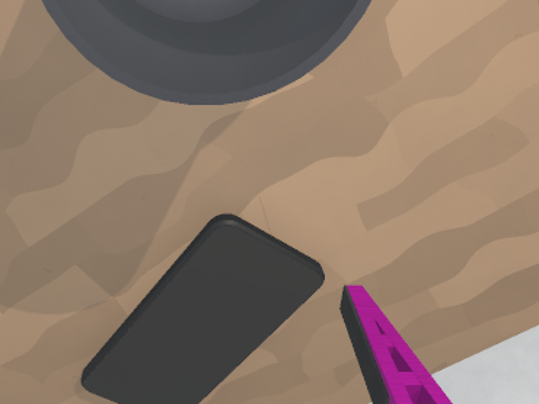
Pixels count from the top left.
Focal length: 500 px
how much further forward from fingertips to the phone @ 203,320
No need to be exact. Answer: 8 centimeters
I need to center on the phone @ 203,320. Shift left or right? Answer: Right
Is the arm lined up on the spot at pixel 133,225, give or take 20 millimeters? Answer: No
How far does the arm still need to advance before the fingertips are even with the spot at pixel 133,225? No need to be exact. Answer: 9 centimeters
